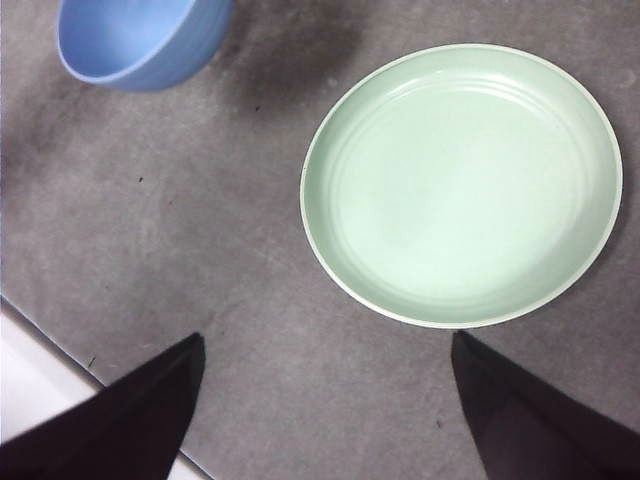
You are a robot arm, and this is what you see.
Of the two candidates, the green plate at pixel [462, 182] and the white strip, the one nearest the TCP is the green plate.
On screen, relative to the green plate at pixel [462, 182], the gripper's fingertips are lower.
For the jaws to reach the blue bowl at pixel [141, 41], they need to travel 14.3cm to the left, 8.7cm up and 27.3cm forward.
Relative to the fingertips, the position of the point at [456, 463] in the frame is lower.
